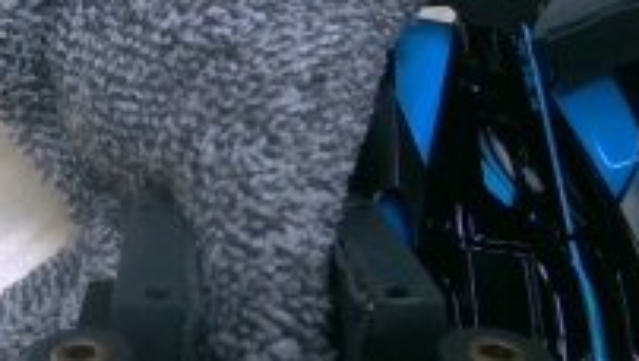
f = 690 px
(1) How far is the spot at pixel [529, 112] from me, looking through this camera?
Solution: 14.0 centimetres
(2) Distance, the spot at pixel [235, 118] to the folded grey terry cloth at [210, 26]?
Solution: 1.2 centimetres
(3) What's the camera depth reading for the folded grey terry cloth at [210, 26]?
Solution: 8.3 centimetres
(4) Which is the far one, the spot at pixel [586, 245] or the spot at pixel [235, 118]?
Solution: The spot at pixel [586, 245]
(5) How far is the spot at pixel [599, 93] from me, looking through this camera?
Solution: 14.7 centimetres
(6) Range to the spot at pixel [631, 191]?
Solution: 14.0 centimetres
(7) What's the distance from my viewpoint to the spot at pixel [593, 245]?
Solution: 13.1 centimetres
